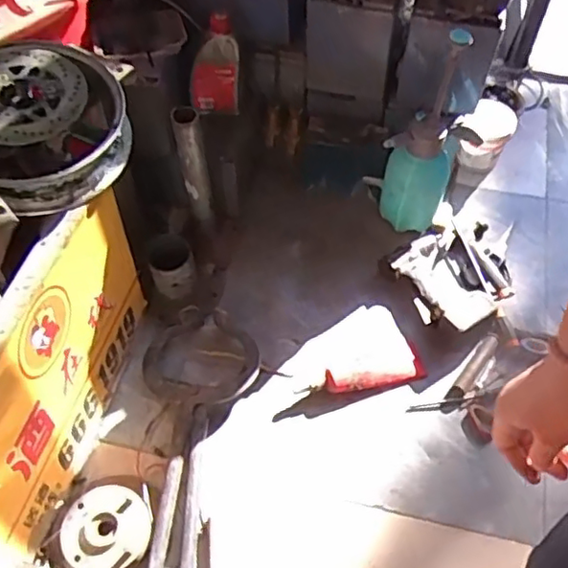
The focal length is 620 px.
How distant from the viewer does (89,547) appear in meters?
0.937

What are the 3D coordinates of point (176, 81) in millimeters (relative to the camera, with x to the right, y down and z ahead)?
(-196, -370, 1150)

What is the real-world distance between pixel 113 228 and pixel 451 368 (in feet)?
2.210

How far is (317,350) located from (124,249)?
0.412 m

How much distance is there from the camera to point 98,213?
0.920m

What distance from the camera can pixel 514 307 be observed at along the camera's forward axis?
1.251 meters

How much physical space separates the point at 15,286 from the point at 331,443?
0.614 metres

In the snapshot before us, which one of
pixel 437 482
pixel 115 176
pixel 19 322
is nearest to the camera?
pixel 19 322

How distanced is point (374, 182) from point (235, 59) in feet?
1.269

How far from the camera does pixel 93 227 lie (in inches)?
35.60

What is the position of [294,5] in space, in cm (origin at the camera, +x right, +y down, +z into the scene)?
(2.1, -53.5, 120.5)

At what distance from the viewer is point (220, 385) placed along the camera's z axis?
1163 mm

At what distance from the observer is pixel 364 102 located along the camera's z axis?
4.543 feet

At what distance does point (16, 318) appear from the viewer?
30.04 inches

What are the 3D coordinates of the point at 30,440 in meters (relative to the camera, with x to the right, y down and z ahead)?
(-0.356, 0.219, 0.872)

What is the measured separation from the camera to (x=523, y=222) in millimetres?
1390

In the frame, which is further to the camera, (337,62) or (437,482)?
(337,62)

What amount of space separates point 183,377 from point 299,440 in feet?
0.813

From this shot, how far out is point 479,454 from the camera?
1.113 meters

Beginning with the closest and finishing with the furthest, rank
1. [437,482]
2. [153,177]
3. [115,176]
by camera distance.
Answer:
[115,176], [437,482], [153,177]

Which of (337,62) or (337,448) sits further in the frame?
(337,62)

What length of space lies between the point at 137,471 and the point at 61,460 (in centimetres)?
13.1

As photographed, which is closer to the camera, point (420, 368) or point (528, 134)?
point (420, 368)
